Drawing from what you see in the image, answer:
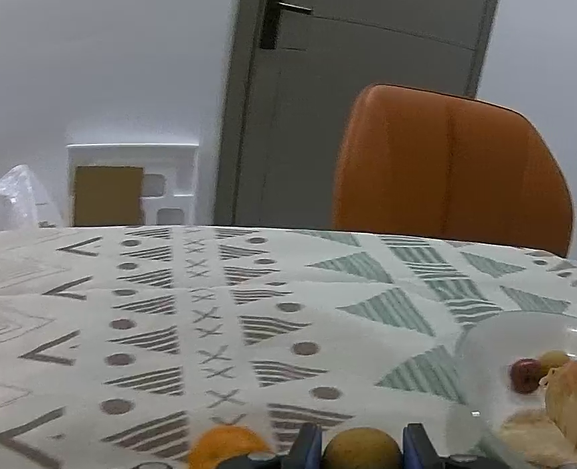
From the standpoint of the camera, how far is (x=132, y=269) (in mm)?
414

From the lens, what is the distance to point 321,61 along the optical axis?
1597mm

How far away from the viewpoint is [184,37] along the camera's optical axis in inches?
59.45

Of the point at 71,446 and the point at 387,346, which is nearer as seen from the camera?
the point at 71,446

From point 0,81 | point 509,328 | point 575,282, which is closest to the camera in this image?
point 509,328

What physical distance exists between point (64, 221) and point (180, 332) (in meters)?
1.459

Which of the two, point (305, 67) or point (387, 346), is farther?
point (305, 67)

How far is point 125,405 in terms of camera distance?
0.255m

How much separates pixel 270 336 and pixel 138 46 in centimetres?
143.5

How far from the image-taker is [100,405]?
0.829ft

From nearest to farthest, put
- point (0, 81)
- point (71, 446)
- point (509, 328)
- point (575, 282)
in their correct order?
1. point (71, 446)
2. point (509, 328)
3. point (575, 282)
4. point (0, 81)

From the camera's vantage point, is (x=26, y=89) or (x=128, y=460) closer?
(x=128, y=460)

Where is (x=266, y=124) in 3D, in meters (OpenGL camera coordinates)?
(-0.079, 0.372, -1.652)

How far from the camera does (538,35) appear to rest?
1331 mm

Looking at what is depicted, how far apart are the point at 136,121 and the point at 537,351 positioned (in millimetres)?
1514

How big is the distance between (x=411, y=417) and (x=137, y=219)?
4.894 feet

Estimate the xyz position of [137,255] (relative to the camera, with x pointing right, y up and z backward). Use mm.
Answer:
(-137, -16, -438)

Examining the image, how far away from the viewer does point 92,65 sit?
1491 millimetres

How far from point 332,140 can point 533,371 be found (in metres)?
1.465

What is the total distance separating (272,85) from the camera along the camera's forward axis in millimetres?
1605

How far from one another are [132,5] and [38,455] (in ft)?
5.065

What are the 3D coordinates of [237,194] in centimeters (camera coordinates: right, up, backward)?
(-17.8, 14.1, -172.3)

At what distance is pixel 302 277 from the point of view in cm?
42.3
